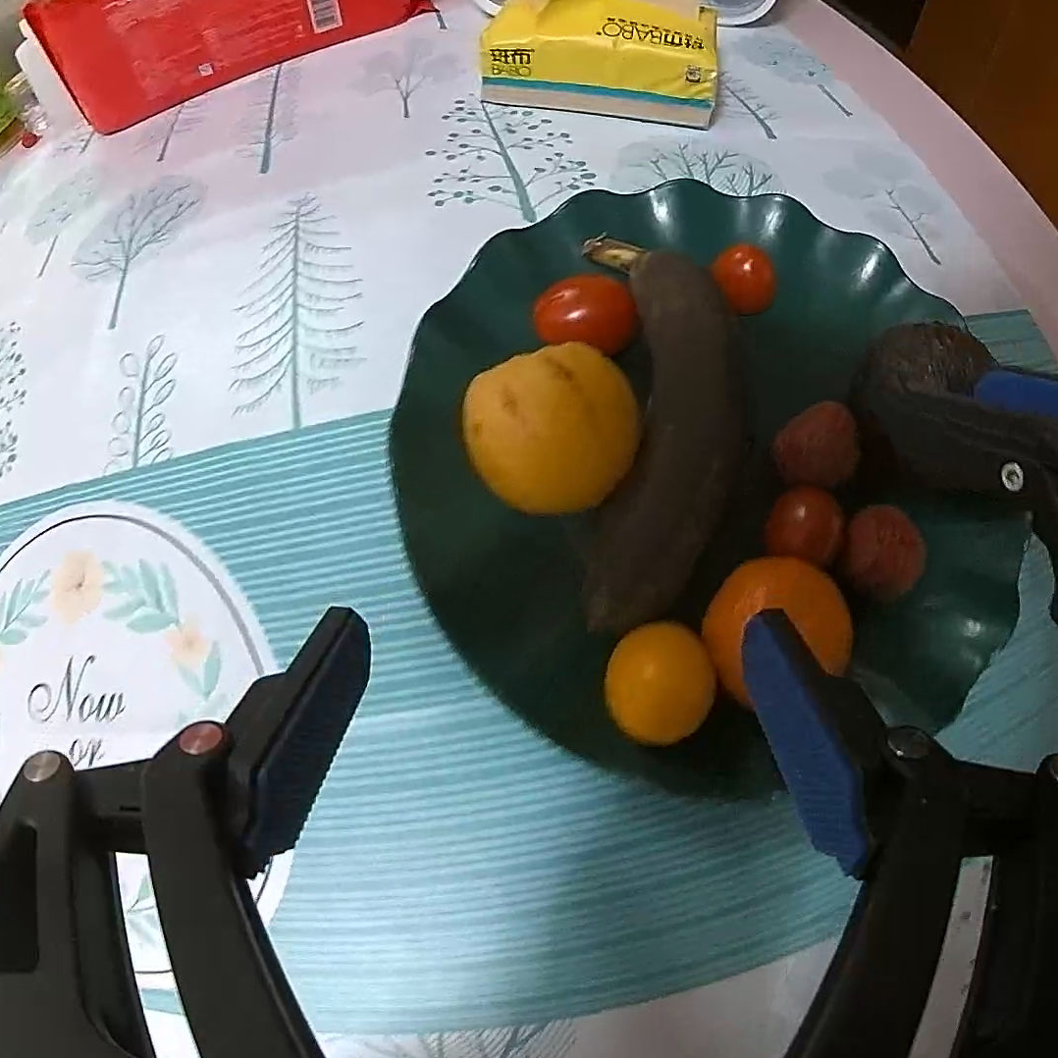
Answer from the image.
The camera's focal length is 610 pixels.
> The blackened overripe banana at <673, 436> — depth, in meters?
0.178m.
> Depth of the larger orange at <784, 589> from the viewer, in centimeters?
15.6cm.
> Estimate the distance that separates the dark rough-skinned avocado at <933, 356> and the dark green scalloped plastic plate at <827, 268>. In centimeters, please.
8.3cm.
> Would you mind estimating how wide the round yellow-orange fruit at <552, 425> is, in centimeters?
5.3cm.
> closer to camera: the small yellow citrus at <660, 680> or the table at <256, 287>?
The small yellow citrus.
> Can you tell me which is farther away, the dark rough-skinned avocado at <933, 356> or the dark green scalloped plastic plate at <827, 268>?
The dark green scalloped plastic plate.
